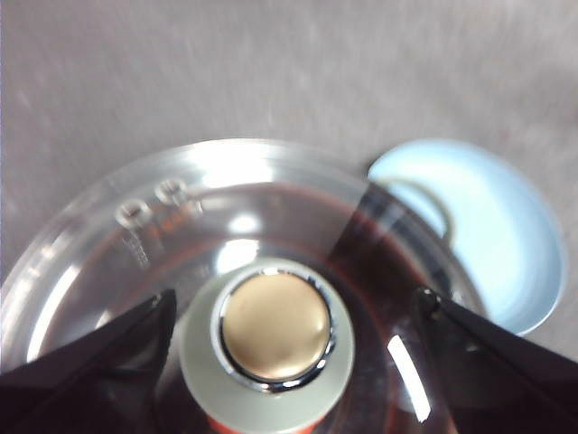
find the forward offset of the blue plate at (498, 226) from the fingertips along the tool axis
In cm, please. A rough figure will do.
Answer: roughly 28 centimeters
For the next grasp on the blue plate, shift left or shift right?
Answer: right
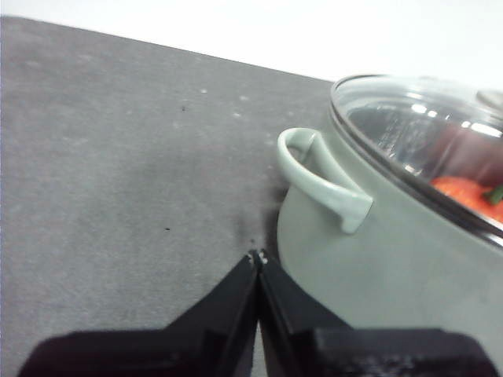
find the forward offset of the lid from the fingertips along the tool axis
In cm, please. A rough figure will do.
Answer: roughly 20 centimeters
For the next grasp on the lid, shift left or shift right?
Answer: right
